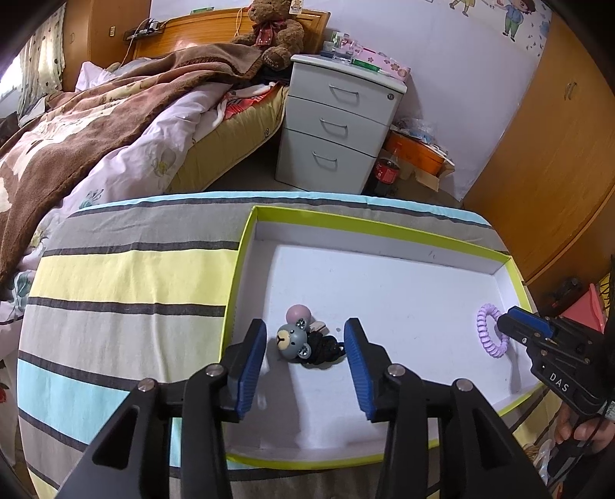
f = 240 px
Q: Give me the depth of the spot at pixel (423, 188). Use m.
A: about 1.016 meters
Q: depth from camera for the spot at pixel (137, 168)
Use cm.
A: about 30.9 centimeters
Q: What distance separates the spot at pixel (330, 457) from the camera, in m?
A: about 0.085 meters
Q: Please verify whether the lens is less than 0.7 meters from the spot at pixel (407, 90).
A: no
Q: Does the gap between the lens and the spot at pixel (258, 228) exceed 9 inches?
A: no
